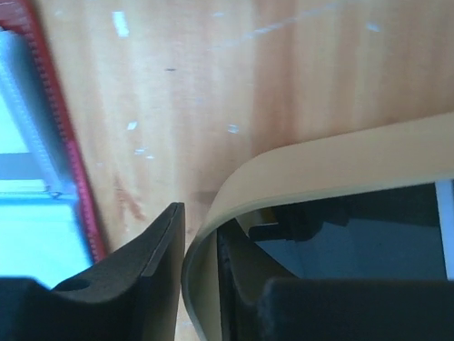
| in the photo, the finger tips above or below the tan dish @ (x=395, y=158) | below |
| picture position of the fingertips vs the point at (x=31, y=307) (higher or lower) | higher |
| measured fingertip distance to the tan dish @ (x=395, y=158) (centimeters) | 7.4 |
